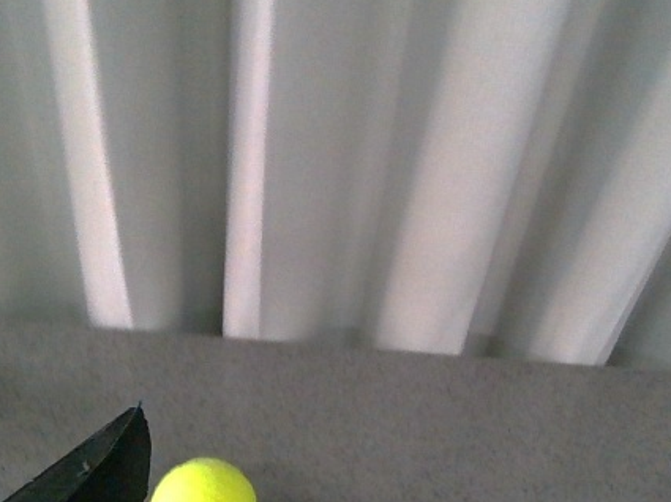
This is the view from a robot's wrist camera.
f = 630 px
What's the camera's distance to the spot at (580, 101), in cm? 50.0 centimetres
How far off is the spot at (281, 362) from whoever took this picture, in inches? 22.3 inches
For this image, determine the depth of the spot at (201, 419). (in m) 0.499 metres
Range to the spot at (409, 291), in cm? 57.9 centimetres
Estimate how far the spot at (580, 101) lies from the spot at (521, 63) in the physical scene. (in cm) 8.1 centimetres
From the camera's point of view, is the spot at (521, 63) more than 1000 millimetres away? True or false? false
